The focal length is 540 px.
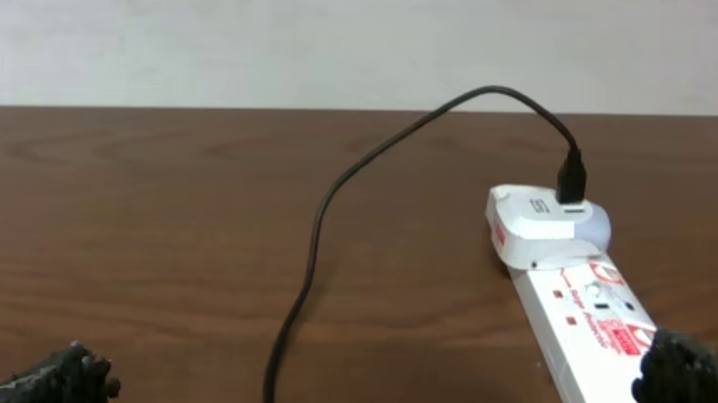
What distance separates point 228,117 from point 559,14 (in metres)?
0.368

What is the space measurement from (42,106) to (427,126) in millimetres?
433

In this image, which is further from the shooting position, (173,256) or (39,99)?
(39,99)

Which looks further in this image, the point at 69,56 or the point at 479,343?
the point at 69,56

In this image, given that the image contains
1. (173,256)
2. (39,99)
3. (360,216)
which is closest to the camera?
(173,256)

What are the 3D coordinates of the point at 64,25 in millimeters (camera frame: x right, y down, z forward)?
(-309, -184, 561)

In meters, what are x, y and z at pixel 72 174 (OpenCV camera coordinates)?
(-0.255, -0.024, 0.479)

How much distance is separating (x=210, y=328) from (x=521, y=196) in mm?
211

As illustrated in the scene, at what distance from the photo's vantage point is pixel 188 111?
0.601 metres

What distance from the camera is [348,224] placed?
420mm

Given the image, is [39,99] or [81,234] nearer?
[81,234]

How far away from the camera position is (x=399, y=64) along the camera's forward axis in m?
0.592

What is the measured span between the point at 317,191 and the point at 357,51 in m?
0.199

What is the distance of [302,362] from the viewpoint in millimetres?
306

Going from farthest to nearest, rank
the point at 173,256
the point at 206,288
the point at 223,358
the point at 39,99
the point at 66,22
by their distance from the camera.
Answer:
the point at 39,99
the point at 66,22
the point at 173,256
the point at 206,288
the point at 223,358

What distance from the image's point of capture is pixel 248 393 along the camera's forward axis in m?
0.288

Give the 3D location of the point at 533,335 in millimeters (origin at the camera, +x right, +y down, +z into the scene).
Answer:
(104, 80, 326)

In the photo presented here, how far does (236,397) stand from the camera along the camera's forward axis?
0.285m

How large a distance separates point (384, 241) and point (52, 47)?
43.1 cm

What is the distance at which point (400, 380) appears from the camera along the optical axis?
0.974 ft

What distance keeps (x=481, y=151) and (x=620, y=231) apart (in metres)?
0.154

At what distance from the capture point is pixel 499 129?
0.571 metres

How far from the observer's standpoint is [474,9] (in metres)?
0.562
